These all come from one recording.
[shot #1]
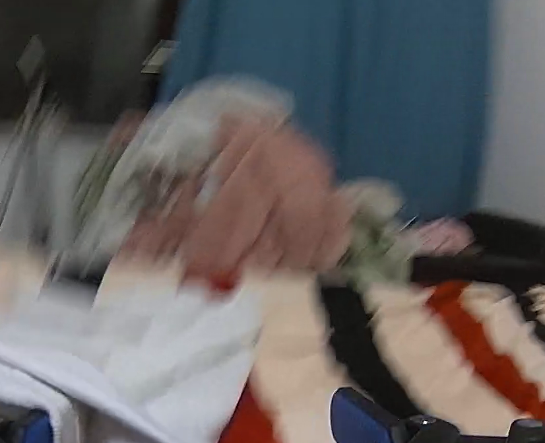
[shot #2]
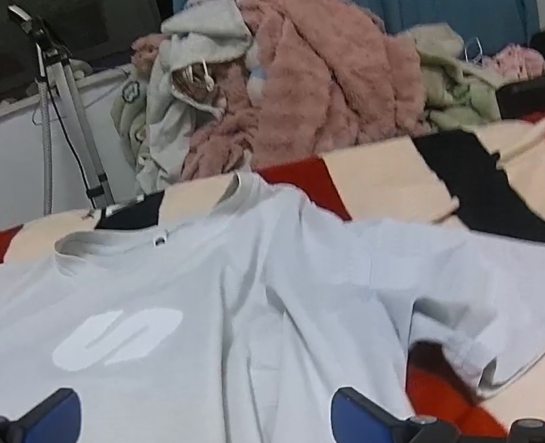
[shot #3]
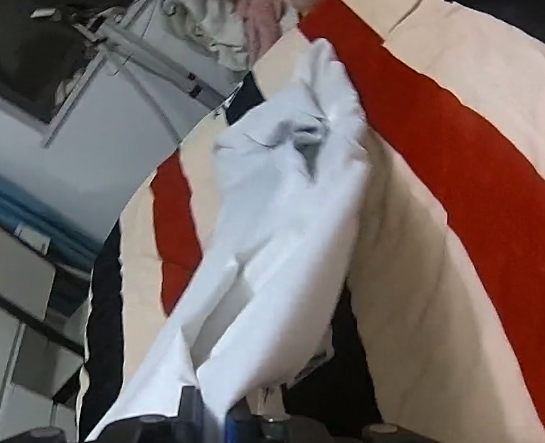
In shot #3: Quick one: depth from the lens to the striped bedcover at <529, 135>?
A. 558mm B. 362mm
B. 362mm
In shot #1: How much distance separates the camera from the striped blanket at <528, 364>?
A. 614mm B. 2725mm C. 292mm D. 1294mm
A. 614mm
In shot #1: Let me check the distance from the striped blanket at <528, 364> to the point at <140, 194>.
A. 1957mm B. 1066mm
B. 1066mm
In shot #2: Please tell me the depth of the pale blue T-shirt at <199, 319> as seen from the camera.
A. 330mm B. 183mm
A. 330mm
